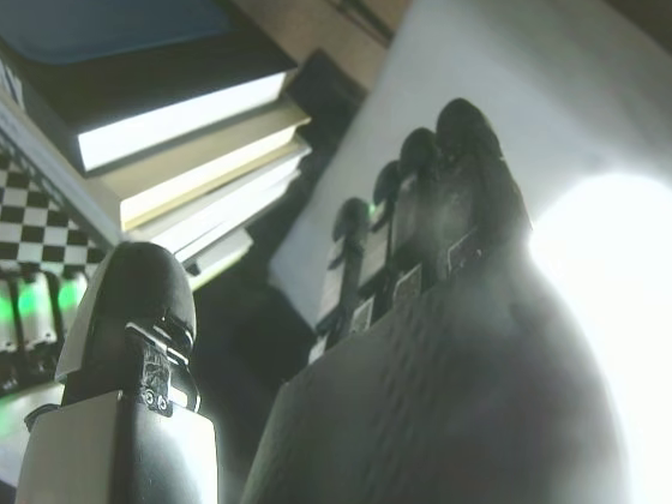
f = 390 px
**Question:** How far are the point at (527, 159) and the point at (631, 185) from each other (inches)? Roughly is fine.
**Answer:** 3 inches

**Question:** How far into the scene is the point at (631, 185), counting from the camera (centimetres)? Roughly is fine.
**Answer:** 29 centimetres

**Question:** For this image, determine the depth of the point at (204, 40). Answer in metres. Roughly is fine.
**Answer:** 0.27 metres

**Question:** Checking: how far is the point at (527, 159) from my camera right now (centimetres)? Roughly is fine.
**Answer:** 33 centimetres

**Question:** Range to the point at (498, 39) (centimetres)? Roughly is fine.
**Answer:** 30 centimetres

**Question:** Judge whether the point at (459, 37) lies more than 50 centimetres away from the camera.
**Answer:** nope

